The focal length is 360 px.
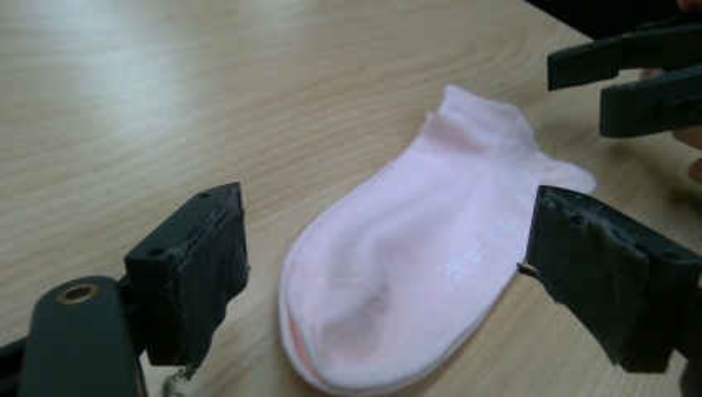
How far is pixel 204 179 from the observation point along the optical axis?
0.504 ft

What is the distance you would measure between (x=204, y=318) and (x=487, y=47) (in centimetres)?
35.0

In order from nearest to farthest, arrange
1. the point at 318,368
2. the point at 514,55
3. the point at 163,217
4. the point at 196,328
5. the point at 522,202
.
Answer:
the point at 196,328 < the point at 318,368 < the point at 163,217 < the point at 522,202 < the point at 514,55

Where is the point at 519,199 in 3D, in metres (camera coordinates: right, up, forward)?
(0.089, -0.001, 0.188)

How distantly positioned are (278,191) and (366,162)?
51 millimetres

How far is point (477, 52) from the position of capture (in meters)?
0.322

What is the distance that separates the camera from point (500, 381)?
12.8 cm

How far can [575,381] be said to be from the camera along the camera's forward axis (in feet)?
0.444

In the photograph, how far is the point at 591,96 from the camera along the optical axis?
0.324 m

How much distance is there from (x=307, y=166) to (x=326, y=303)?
0.253ft

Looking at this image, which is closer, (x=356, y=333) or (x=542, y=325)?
(x=356, y=333)

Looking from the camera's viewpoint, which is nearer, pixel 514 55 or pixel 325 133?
pixel 325 133

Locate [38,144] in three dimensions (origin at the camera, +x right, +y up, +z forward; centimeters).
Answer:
(-12.6, 2.2, 14.4)

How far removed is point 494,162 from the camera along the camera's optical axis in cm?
20.1

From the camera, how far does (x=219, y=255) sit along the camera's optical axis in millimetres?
82

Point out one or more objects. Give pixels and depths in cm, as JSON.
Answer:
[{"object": "sock", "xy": [423, 248], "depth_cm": 15.2}]

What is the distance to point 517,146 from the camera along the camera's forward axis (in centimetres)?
21.0

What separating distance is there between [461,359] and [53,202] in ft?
0.522
